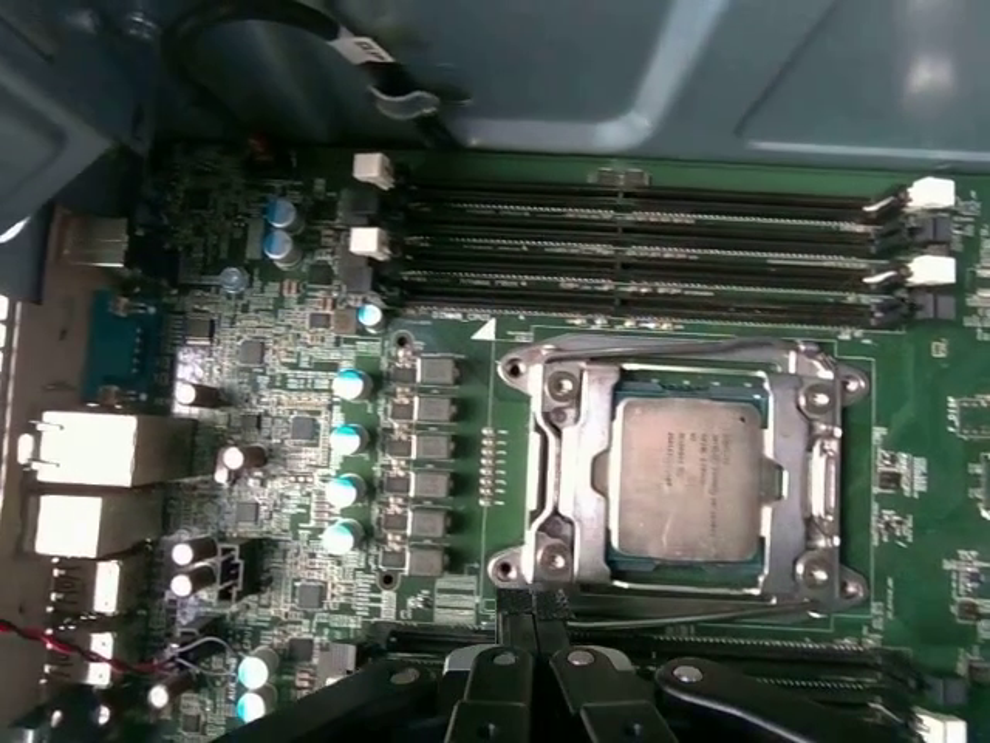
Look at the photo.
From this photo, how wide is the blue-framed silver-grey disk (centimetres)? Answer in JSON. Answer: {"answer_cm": null}
